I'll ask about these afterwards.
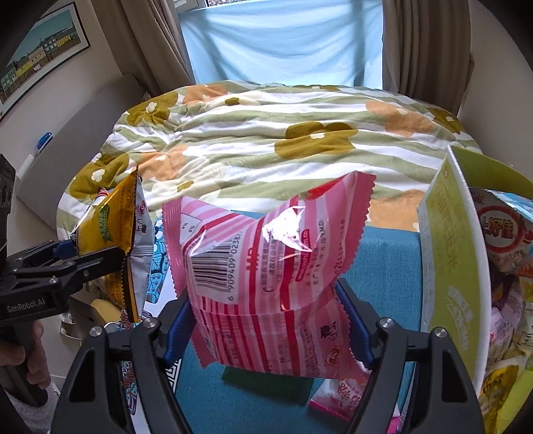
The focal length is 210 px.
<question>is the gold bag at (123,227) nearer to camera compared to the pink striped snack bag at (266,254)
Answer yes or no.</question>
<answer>no</answer>
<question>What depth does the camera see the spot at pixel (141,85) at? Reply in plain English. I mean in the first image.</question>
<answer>Relative to the camera, the spot at pixel (141,85) sits at a depth of 35.4 in.</answer>
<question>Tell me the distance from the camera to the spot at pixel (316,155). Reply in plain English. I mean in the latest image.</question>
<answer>The camera is separated from the spot at pixel (316,155) by 20.3 in.</answer>
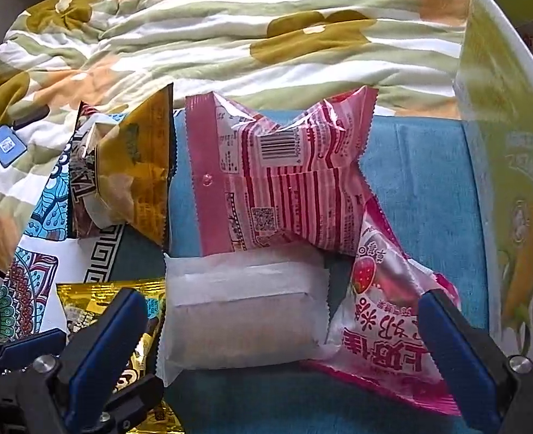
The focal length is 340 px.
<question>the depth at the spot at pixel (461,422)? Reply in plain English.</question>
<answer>The distance between the lens and the spot at pixel (461,422) is 5.5 in.</answer>
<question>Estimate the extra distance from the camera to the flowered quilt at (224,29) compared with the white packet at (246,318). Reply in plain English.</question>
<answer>Measured from the camera, the flowered quilt at (224,29) sits behind the white packet at (246,318) by 19.9 in.</answer>
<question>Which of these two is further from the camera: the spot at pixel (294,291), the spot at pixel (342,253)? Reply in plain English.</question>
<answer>In this photo, of the spot at pixel (294,291) and the spot at pixel (342,253), the more distant one is the spot at pixel (342,253).</answer>
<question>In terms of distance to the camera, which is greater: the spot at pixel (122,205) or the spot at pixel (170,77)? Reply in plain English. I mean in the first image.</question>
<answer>In terms of distance to the camera, between the spot at pixel (122,205) and the spot at pixel (170,77) the larger belongs to the spot at pixel (170,77).</answer>
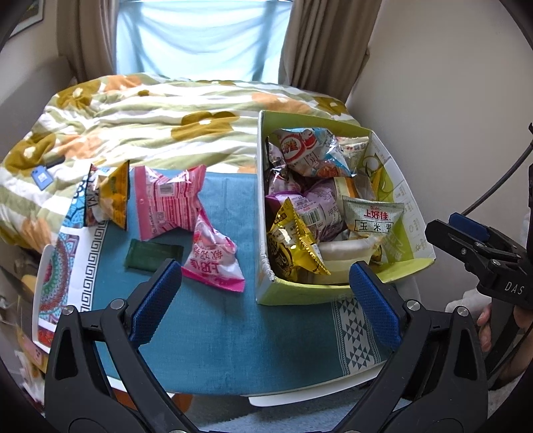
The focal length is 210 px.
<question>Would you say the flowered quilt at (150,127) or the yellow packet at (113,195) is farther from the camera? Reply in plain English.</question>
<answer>Depth comparison of the flowered quilt at (150,127) and the yellow packet at (113,195): the farther is the flowered quilt.</answer>
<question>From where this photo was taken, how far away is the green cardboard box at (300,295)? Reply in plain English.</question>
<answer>The z-distance from the camera to the green cardboard box at (300,295) is 7.6 in.</answer>
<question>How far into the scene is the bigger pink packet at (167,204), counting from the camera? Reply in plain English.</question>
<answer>The bigger pink packet at (167,204) lies at roughly 10.1 in from the camera.</answer>
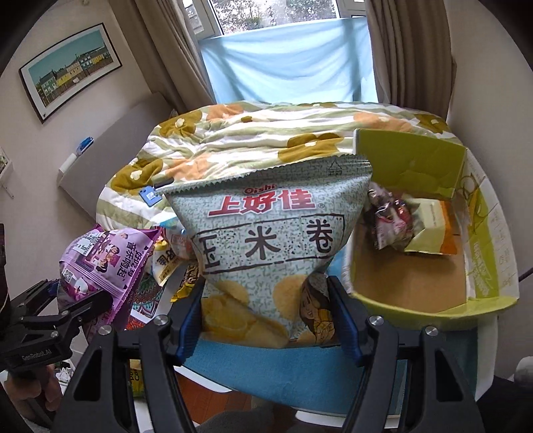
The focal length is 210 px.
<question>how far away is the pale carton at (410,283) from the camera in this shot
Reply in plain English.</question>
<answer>The estimated depth of the pale carton at (410,283) from the camera is 9.2 in.</answer>
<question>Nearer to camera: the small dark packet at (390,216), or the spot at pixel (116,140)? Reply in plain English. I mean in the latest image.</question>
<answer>Comparing how far the small dark packet at (390,216) and the spot at pixel (116,140) are from the camera, the nearer is the small dark packet at (390,216).</answer>
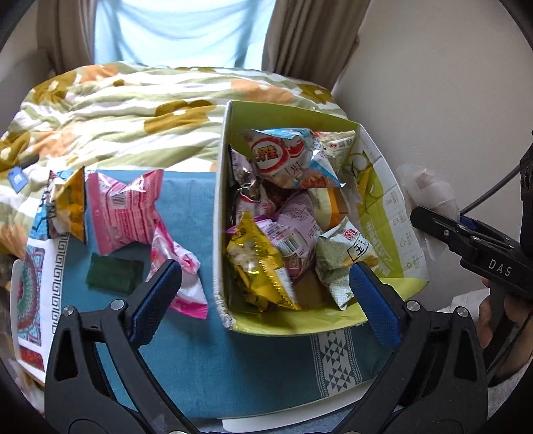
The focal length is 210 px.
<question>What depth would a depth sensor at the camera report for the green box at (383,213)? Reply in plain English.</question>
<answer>The distance between the lens and the green box at (383,213) is 10.5 in.</answer>
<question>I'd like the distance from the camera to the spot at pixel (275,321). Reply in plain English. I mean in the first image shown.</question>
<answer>The spot at pixel (275,321) sits 3.0 in from the camera.</answer>
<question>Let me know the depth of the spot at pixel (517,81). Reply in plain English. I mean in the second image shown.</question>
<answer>The range from the camera to the spot at pixel (517,81) is 4.8 in.</answer>
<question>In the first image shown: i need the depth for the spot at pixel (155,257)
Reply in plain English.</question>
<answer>Seen from the camera, the spot at pixel (155,257) lies at a depth of 10.4 in.</answer>
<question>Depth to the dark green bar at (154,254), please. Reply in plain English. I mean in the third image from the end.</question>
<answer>The camera's distance to the dark green bar at (154,254) comes out to 10.4 in.</answer>
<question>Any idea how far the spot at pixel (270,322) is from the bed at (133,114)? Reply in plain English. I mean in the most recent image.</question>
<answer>The distance separating the spot at pixel (270,322) and the bed at (133,114) is roughly 32.2 in.</answer>
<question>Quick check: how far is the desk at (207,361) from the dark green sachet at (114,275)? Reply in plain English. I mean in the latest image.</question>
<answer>The real-world distance between the desk at (207,361) and the dark green sachet at (114,275) is approximately 6.4 in.</answer>
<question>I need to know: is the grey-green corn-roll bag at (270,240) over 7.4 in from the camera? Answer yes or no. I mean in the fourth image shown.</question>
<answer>no</answer>
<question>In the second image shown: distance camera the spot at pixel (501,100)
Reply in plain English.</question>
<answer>The estimated depth of the spot at pixel (501,100) from the camera is 5.8 in.</answer>
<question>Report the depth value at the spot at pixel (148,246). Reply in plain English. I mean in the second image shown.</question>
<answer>Along the camera's viewing axis, the spot at pixel (148,246) is 9.2 in out.</answer>
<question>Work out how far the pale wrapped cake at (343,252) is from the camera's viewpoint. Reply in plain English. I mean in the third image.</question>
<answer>Relative to the camera, the pale wrapped cake at (343,252) sits at a depth of 9.6 in.</answer>
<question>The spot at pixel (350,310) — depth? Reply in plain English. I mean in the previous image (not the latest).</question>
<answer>The depth at the spot at pixel (350,310) is 3.1 in.</answer>
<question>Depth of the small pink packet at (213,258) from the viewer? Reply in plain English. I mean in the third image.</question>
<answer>In camera coordinates, the small pink packet at (213,258) has a depth of 9.5 in.</answer>
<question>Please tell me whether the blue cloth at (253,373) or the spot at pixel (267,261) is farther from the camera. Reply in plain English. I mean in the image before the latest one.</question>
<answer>Of the blue cloth at (253,373) and the spot at pixel (267,261), the more remote from the camera is the blue cloth at (253,373).</answer>
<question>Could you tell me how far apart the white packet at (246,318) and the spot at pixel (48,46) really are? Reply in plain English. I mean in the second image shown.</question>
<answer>The vector from the white packet at (246,318) to the spot at pixel (48,46) has a length of 38.9 in.</answer>
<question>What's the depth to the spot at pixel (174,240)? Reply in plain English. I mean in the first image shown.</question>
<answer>From the lens, the spot at pixel (174,240) is about 3.5 in away.</answer>
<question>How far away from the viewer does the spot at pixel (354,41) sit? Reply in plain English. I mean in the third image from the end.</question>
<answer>In camera coordinates, the spot at pixel (354,41) has a depth of 34.6 in.</answer>
